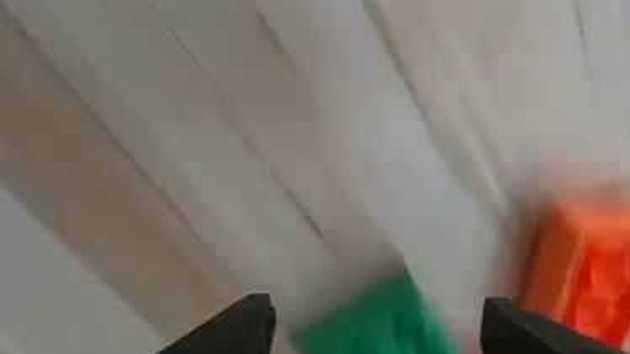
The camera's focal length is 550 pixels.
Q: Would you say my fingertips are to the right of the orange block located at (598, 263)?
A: no
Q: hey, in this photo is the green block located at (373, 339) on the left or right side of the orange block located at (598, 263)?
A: left
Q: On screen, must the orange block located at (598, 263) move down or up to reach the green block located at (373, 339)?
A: down
